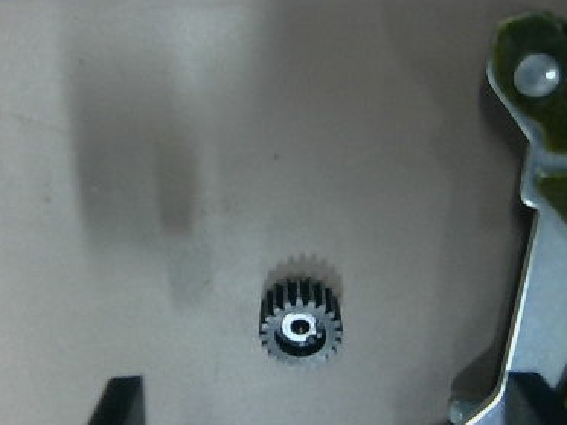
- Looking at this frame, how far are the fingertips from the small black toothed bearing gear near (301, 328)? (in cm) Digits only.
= 2.6
